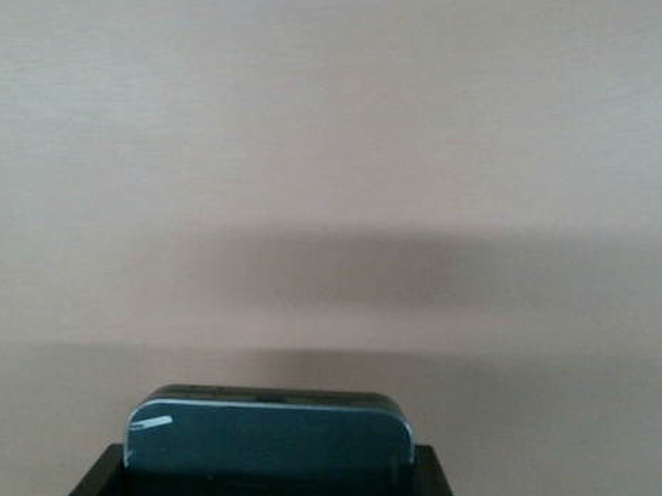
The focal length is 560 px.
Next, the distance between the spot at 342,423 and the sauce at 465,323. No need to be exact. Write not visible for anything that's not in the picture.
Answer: not visible
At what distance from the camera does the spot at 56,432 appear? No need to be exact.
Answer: Roughly 22 centimeters from the viewpoint.
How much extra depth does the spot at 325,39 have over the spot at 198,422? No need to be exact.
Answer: About 8 centimeters further away.
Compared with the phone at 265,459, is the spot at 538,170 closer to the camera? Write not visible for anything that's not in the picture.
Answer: No.
